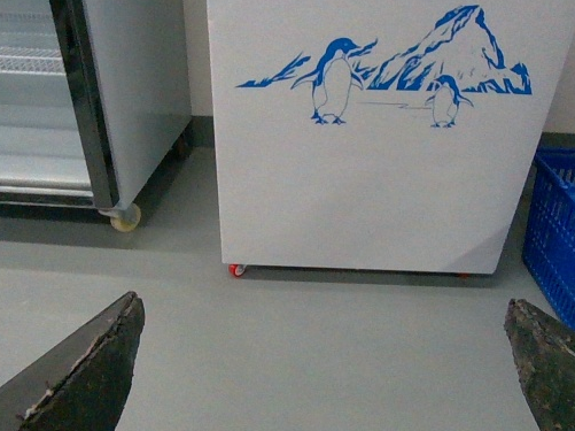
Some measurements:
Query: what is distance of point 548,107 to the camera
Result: 0.653 m
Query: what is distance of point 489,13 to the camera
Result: 0.598 m
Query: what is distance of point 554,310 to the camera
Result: 0.824 m
